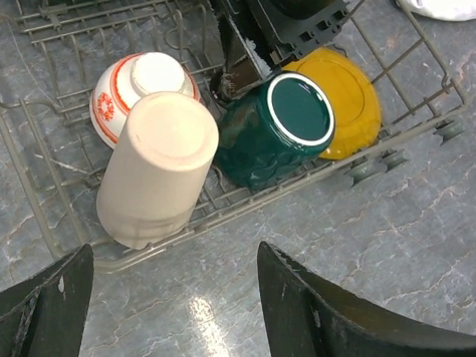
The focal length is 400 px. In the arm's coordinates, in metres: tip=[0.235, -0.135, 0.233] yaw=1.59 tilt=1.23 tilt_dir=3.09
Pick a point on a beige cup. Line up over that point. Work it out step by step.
Beige cup: pixel (168, 143)
Where the gripper would land: (126, 306)
Offset right in the picture ≈ 0.010 m
Offset up in the picture ≈ 0.086 m
Picture right, in the arm's axes = (cos(yaw), sin(yaw)) = (cos(1.59), sin(1.59)) = (-0.019, 1.000)
Picture up, in the arm's axes = (-sin(yaw), cos(yaw)) = (-1.000, -0.019)
Move = offset right × picture right + offset up × picture up = 0.010 × (-0.019, 1.000) + 0.086 × (-1.000, -0.019) = (-0.086, 0.008) m
New position = tip + move = (0.235, -0.135) + (-0.086, 0.008) = (0.149, -0.127) m
Length of the move = √((-0.086)² + 0.008²) = 0.086 m
Lined up already (within 0.02 m)? 0.086 ≥ 0.02, so no
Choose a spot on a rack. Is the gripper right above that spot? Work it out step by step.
Rack: pixel (40, 40)
Where the gripper would land: (126, 306)
Offset right in the picture ≈ -0.103 m
Offset up in the picture ≈ 0.267 m
Picture right, in the arm's axes = (cos(yaw), sin(yaw)) = (cos(1.59), sin(1.59)) = (-0.019, 1.000)
Picture up, in the arm's axes = (-sin(yaw), cos(yaw)) = (-1.000, -0.019)
Move = offset right × picture right + offset up × picture up = -0.103 × (-0.019, 1.000) + 0.267 × (-1.000, -0.019) = (-0.265, -0.108) m
New position = tip + move = (0.235, -0.135) + (-0.265, -0.108) = (-0.030, -0.243) m
Length of the move = √((-0.265)² + (-0.108)²) = 0.286 m
Lined up (within 0.02 m)? 0.286 ≥ 0.02, so no
